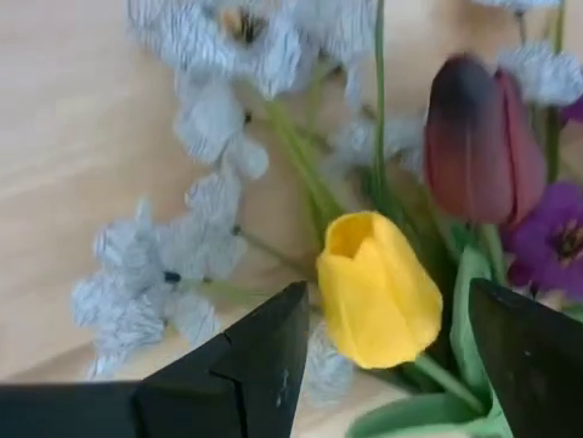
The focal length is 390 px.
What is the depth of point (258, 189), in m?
0.123
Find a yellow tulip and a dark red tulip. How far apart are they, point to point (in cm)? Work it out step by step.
Yellow tulip: pixel (372, 286), depth: about 9.9 cm
Dark red tulip: pixel (475, 139), depth: about 10.1 cm
Offset across the image: about 4.6 cm
Depth offset = 10.1 - 9.9 = 0.2 cm
Total distance = sqrt(offset across the image^2 + depth offset^2) = sqrt(4.6^2 + 0.2^2) = 4.6 cm
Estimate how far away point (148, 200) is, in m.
0.114
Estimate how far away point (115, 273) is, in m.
0.111
